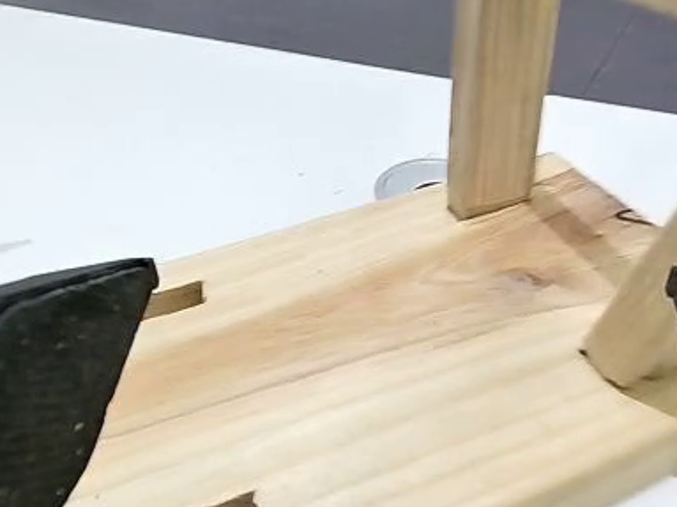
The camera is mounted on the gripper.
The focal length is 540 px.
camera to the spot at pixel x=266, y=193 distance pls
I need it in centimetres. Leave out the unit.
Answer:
29.7
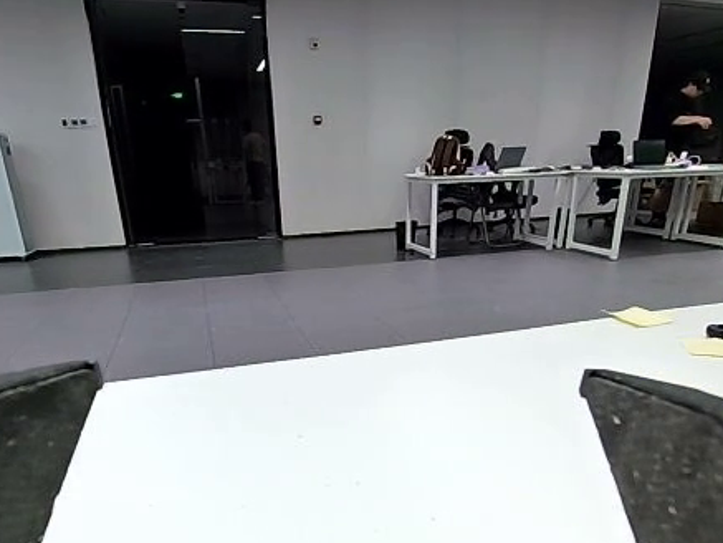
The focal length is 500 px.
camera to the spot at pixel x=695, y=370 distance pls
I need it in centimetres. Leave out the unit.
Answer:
43.3
